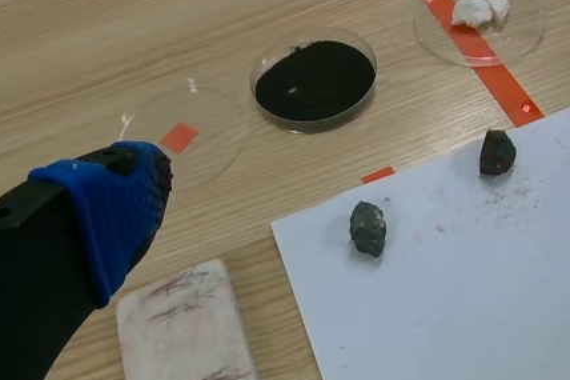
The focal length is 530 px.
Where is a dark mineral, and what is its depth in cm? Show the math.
Position in the image: (366, 228)
Opposite edges: (368, 203), (368, 254)
Size in pixels = 254 - 203 = 51 px
Real size ≈ 2.7 cm
Distance from the camera = focal length × real size / size in pixels = 530 × 2.7 / 51 = 28.1 cm
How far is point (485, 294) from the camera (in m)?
0.270
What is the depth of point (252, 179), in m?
0.330
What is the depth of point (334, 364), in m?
0.260
